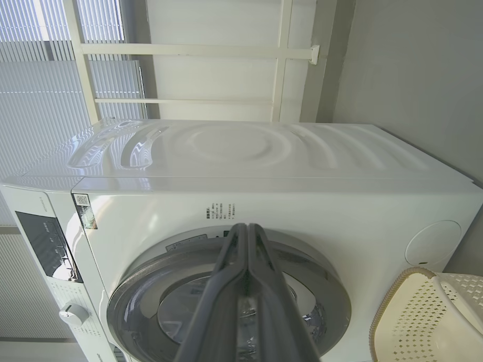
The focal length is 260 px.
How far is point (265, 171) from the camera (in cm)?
44.0
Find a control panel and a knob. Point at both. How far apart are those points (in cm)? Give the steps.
Control panel: pixel (42, 241), depth ~ 42.4 cm
Knob: pixel (72, 314), depth ~ 50.0 cm
Offset in the image plane ~ 16.1 cm
Depth offset = 50.0 - 42.4 = 7.6 cm
Total distance = sqrt(offset in the image plane**2 + depth offset**2) = sqrt(16.1**2 + 7.6**2) = 17.8 cm
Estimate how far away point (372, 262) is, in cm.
46.1
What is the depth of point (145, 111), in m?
1.089
